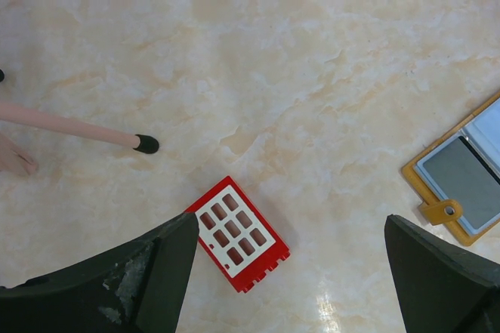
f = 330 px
Operator: Should the hand be moved left or right to match up with the grey card near (467, 181)? Tell me briefly.
Robot: Right, no doubt.
Operator: Tell me the along-axis distance from the gripper's tips to the grey card near (467, 181). Give it in cm. Tell me briefly.
Robot: 13.5 centimetres or so.
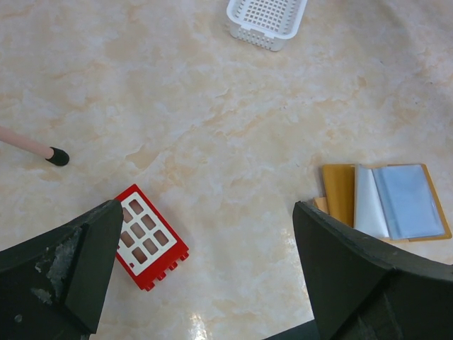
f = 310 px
Operator: Should the hand be moved left or right to match up with the pale card near (407, 202)? Tell me briefly.
Robot: Right, no doubt.
Operator: Tell me the along-axis distance from the gripper's tips to the pale card near (407, 202). Give it in cm. Tell me briefly.
Robot: 13.9 centimetres or so.
